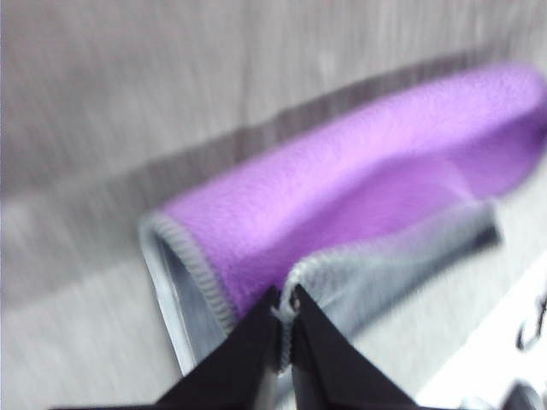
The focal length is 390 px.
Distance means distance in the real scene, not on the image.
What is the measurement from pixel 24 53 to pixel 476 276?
34.6 centimetres

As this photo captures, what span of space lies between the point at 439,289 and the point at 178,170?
0.781ft

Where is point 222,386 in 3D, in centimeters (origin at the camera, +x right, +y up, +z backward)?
(-1.1, -3.3, -7.2)

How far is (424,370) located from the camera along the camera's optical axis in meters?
0.320

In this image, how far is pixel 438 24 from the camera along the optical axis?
203 millimetres

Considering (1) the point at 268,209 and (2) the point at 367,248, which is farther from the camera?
(2) the point at 367,248

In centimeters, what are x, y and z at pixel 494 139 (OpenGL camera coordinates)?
(12.5, 3.8, -23.2)

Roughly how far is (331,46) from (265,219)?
3.08 inches

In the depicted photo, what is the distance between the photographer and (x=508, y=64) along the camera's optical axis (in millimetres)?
265

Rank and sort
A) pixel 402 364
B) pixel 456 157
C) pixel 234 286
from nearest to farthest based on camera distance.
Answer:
pixel 234 286 < pixel 456 157 < pixel 402 364

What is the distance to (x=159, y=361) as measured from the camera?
14.9cm

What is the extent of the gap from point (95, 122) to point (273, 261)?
72 mm

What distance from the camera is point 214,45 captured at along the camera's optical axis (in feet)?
0.424

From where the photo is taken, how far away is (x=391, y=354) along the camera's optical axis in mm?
276

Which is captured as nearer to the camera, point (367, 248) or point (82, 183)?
point (82, 183)

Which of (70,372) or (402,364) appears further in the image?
(402,364)

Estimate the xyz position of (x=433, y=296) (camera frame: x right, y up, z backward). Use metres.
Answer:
(0.112, -0.070, -0.293)

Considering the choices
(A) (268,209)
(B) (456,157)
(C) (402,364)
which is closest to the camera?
(A) (268,209)

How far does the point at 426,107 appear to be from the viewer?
195 millimetres

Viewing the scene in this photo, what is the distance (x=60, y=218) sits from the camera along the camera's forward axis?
4.47 inches

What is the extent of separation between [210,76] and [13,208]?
2.78 inches

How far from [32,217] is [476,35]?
243 mm

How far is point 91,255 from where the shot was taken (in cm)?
12.2
